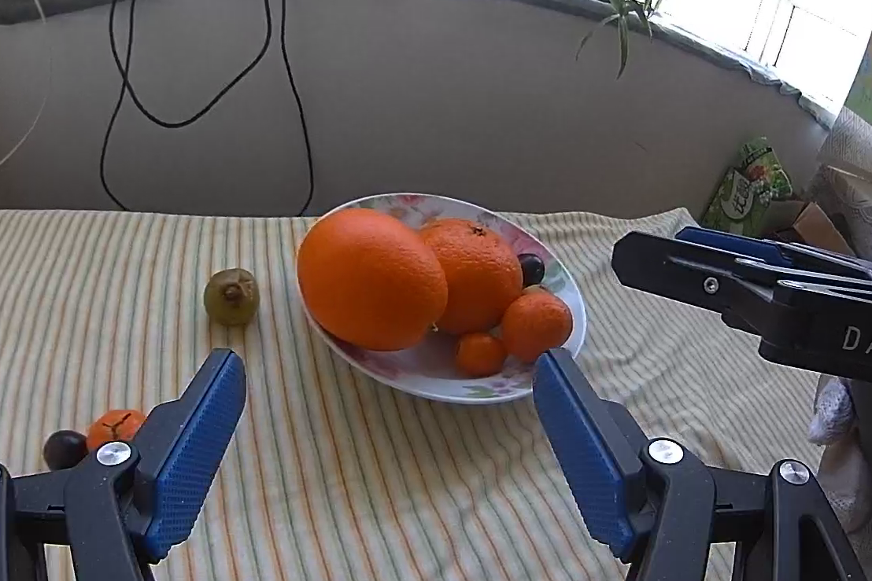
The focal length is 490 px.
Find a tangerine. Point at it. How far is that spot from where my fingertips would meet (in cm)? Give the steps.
Where the fingertips would meet: pixel (389, 354), depth ≈ 13.1 cm
Tangerine: pixel (370, 281), depth ≈ 20.8 cm
Ahead = object depth - fingertip depth = 20.8 - 13.1 = 7.7 cm
Right of the fingertips ≈ -0.8 cm
Down from the fingertips ≈ -1.2 cm
Straight-line distance = √(ahead² + right² + down²) = √(7.7² + (-0.8)² + (-1.2)²) = 7.8 cm
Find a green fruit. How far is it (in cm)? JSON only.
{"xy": [230, 299], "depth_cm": 24.9}
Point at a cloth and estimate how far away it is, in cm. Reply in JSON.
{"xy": [388, 555], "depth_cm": 17.2}
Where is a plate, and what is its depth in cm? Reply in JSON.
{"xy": [423, 370], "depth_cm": 24.6}
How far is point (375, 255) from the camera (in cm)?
21.1
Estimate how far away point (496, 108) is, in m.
0.563
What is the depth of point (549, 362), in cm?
10.6
